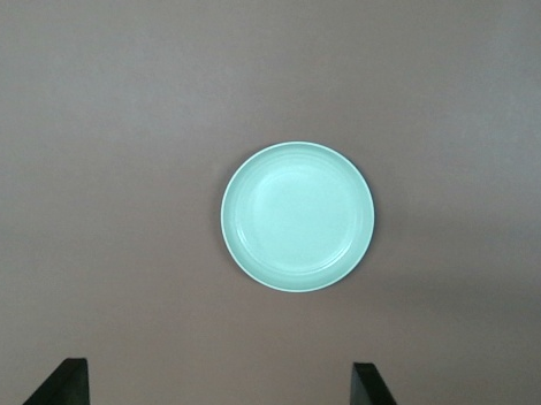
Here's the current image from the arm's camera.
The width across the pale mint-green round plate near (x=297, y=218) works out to 19.9 centimetres.
